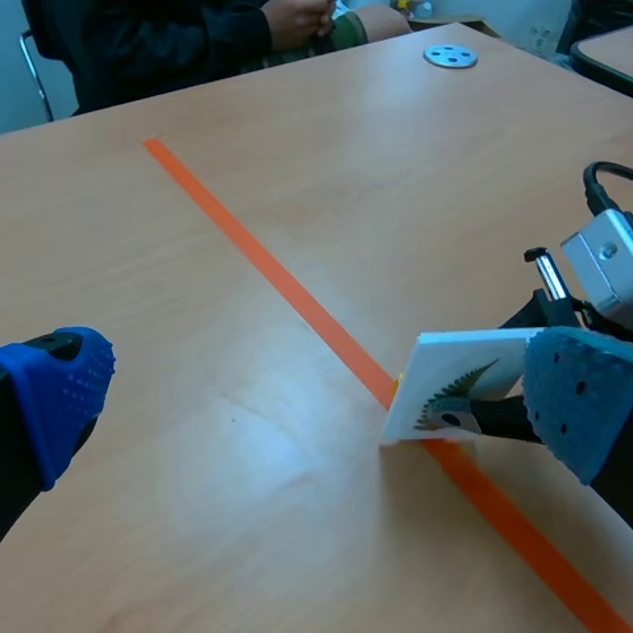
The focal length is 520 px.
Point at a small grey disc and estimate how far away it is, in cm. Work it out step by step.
Pixel: (450, 56)
Edges: (423, 56), (476, 56)
Size in the image = 476 - 423 = 53 px
Actual size ≈ 7.2 cm
Distance = focal length * actual size / size in the image = 520 * 7.2 / 53 = 70.6 cm
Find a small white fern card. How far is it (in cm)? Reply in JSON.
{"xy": [476, 365], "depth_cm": 25.7}
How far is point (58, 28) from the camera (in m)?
0.78
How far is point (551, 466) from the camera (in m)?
0.31
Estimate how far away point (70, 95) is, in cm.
101.1
